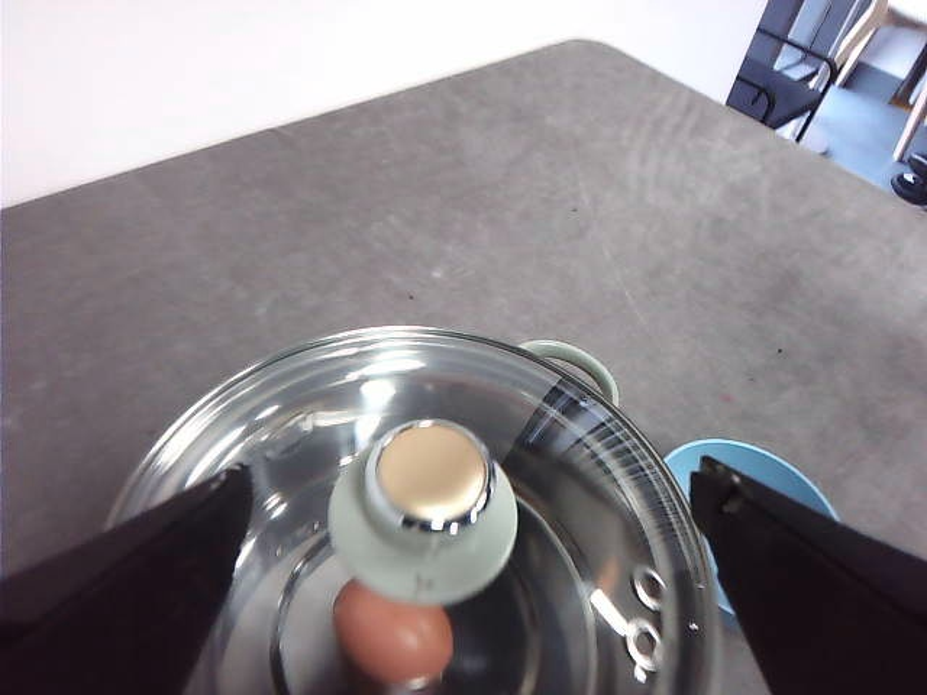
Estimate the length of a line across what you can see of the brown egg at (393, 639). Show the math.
True size ≈ 5.6 cm
Edges: (333, 621), (450, 657)
Size in the image = √((450 - 333)² + (657 - 621)²) = 122 px
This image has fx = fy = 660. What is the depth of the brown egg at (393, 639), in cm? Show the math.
Distance = focal length · true size / size in the image = 660 · 5.6 / 122 = 30.3 cm
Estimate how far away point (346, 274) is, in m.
0.582
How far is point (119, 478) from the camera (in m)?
0.425
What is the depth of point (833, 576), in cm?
9.0
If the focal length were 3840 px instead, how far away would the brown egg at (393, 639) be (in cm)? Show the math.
Distance = focal length · true size / size in the image = 3840 · 5.6 / 122 = 176.3 cm
